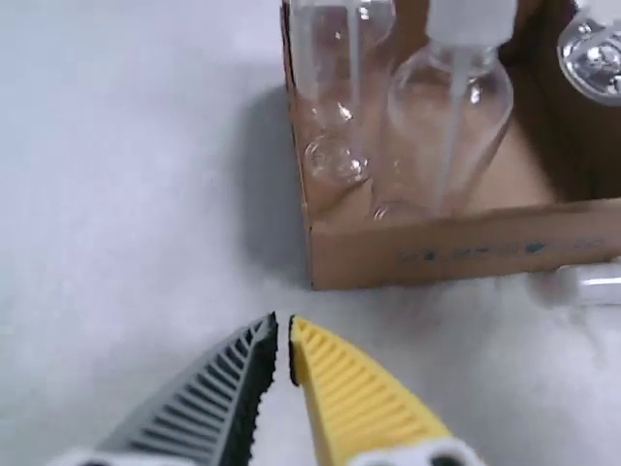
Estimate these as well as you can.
Operator: Distance of the spot at (x=303, y=300) from the lens in millimeters? A rough figure will do. Answer in JSON.
Robot: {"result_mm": 247}
Operator: Could you estimate how far the spot at (x=167, y=47) is from the camera in millimeters? A rough figure will do. Answer in JSON.
Robot: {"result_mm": 366}
Operator: Where along the depth axis is the spot at (x=79, y=404), counting from the camera in millimeters? A rough figure will do. Answer in JSON.
Robot: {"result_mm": 222}
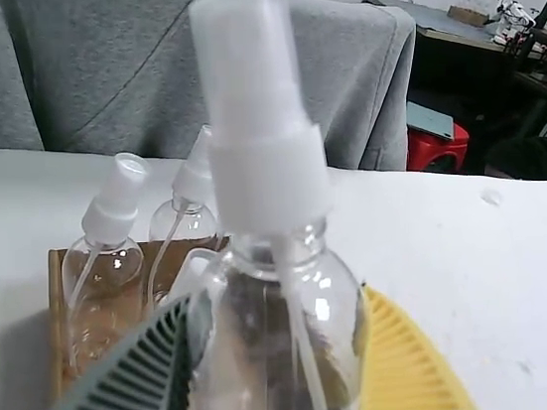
Operator: Distance of the spot at (x=284, y=245) from the lens in millimeters? A rough figure will do. Answer in JSON.
Robot: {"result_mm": 121}
Operator: Could you estimate how far the spot at (x=32, y=15) is from the camera in millimeters? A rough figure will do. Answer in JSON.
Robot: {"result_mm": 440}
Operator: Where along the depth axis is the spot at (x=256, y=207), counting from the camera in millimeters? A rough figure will do. Answer in JSON.
Robot: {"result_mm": 115}
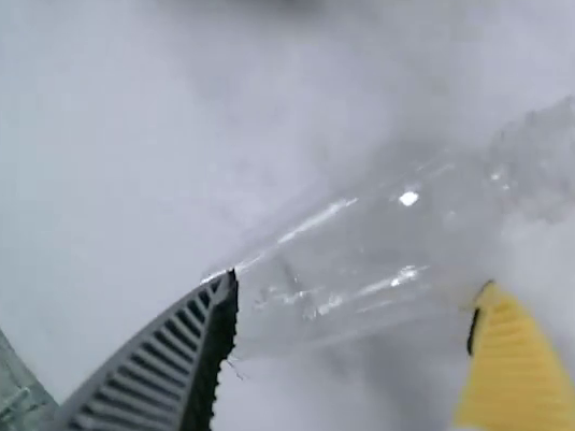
Operator: Distance of the spot at (x=234, y=233) from the lens in millimeters? A rough figure will do. Answer in JSON.
Robot: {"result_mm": 213}
Operator: Could you estimate how far the spot at (x=493, y=33) is from the camera in millimeters? A rough figure will do. Answer in JSON.
Robot: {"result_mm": 115}
Operator: Where along the depth axis is the spot at (x=114, y=373), counting from the camera in millimeters? A rough figure will do. Answer in JSON.
Robot: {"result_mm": 93}
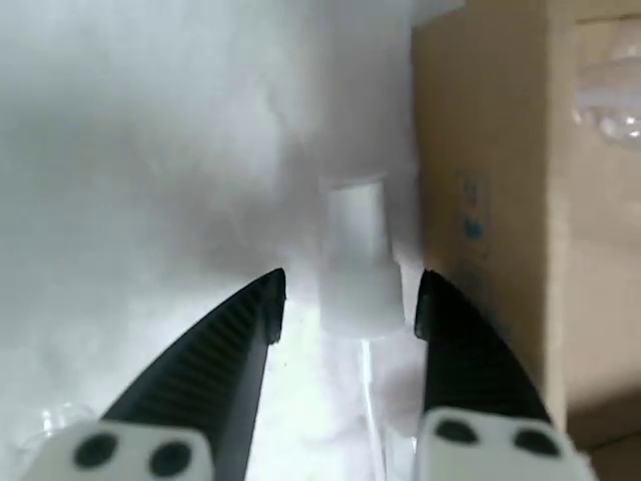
Operator: Distance of the spot at (x=25, y=85) from the lens in millimeters? A rough figure will do. Answer in JSON.
Robot: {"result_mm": 119}
Operator: Could you estimate how far the spot at (x=192, y=430) is from the camera in millimeters? A rough figure will do. Answer in JSON.
Robot: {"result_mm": 83}
Operator: Where along the depth axis is the spot at (x=206, y=407), counting from the camera in millimeters? A rough figure will do. Answer in JSON.
Robot: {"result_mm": 88}
